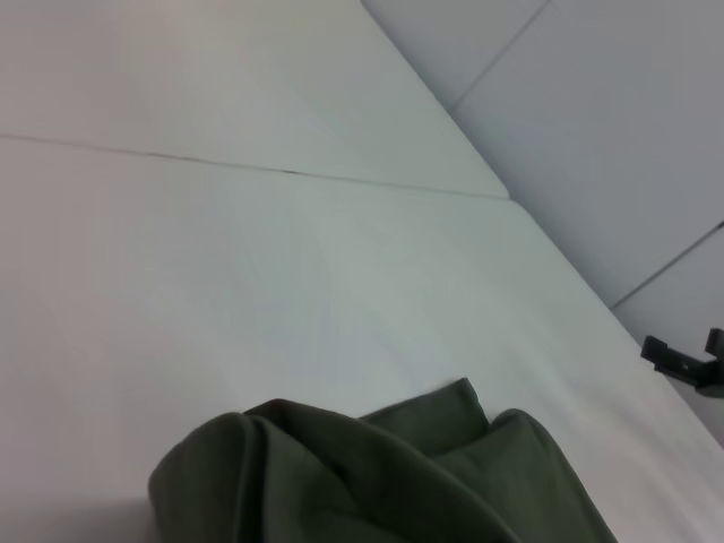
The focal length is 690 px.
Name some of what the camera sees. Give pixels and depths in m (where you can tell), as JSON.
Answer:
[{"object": "bench", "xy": [225, 261], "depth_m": 0.470}, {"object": "shirt", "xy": [373, 474]}]

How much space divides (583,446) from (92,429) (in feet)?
1.462

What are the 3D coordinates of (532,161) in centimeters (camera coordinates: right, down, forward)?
(26.2, -17.1, 102.1)

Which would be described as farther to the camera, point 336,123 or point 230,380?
point 336,123

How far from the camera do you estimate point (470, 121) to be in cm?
107.5

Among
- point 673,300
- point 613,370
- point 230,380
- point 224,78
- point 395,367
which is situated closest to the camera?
point 230,380

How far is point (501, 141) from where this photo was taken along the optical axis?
1047mm

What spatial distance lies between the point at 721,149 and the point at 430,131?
0.365 m

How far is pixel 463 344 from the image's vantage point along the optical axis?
60.3 cm

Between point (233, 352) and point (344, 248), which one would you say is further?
point (344, 248)

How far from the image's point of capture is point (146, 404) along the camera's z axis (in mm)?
352

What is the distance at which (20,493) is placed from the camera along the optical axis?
0.284 metres

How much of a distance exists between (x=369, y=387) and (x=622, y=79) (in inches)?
26.43

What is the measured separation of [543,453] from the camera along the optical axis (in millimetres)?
523

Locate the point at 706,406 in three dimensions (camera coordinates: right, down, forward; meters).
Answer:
(0.458, 0.169, 0.906)

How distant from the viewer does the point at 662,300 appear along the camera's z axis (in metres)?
0.930

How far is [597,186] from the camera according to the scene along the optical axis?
96.7 centimetres

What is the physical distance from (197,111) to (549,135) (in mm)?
592
